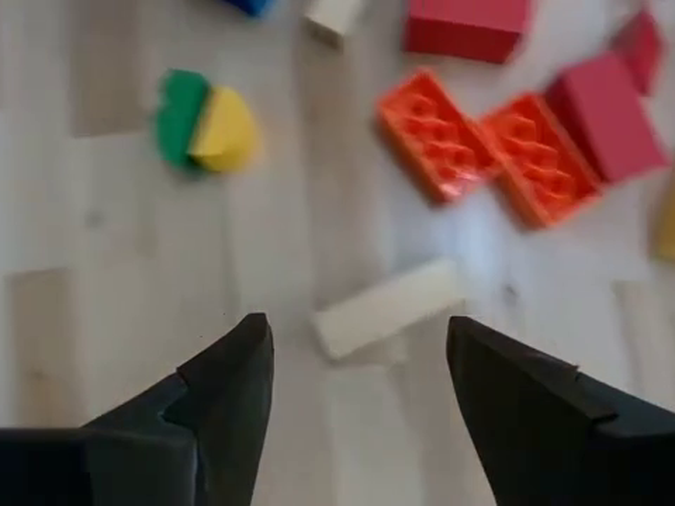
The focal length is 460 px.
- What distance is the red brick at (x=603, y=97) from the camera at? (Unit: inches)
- 9 inches
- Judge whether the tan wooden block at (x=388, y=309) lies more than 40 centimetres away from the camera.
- no
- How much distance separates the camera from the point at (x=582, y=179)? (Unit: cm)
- 23 centimetres
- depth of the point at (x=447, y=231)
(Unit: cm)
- 25 centimetres
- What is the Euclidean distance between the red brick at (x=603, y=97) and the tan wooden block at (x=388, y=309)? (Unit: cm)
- 15 centimetres
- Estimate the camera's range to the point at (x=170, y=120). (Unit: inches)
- 9 inches
